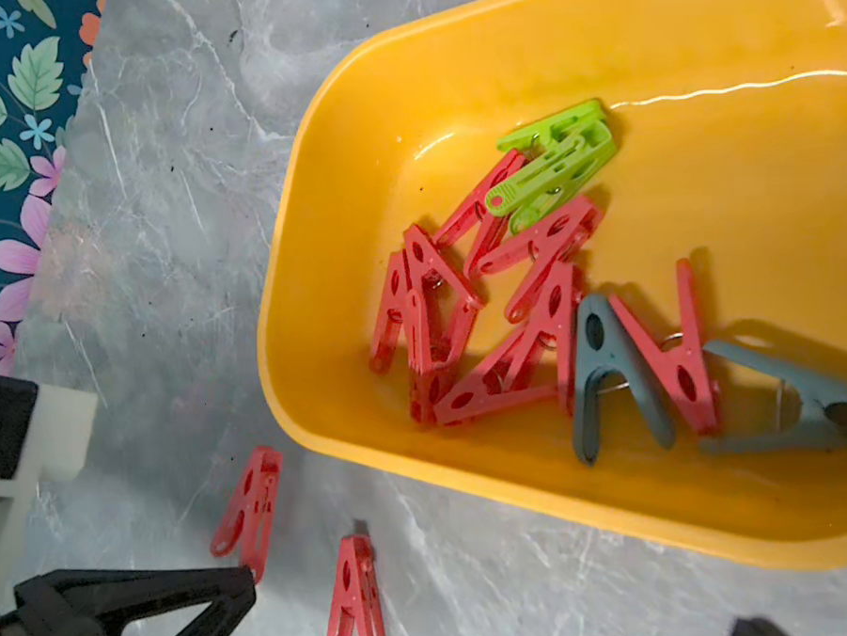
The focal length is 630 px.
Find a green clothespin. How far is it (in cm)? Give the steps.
Position in the image: (533, 137)
Endpoints: (502, 151), (602, 110)
Size in the image = sqrt((602 - 502)^2 + (151 - 110)^2) = 108 px
True size: about 4.5 cm
Depth = focal length * true size / size in the image = 630 * 4.5 / 108 = 26.2 cm
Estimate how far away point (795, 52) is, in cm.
21.4
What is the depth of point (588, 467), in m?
0.228
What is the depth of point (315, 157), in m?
0.284
